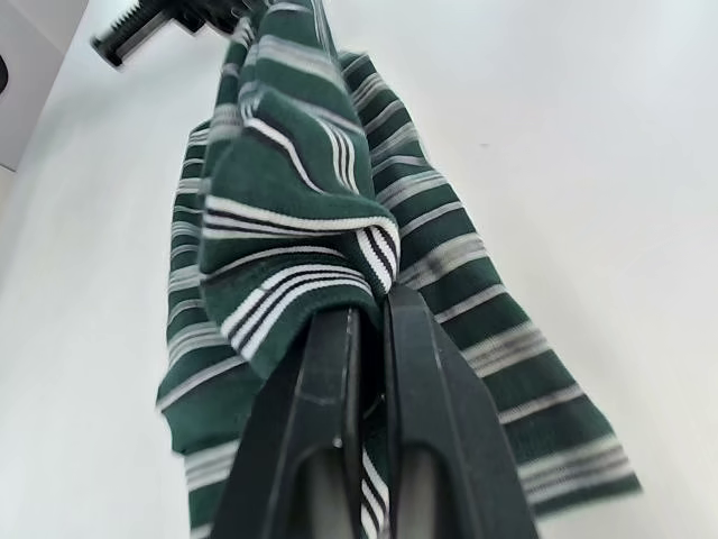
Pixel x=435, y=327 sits 68mm from the camera.
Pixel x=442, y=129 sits 183mm from the camera.
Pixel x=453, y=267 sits 126mm from the camera.
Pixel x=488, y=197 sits 153mm from the camera.
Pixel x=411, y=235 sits 134mm from the camera.
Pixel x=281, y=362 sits 62mm from the camera.
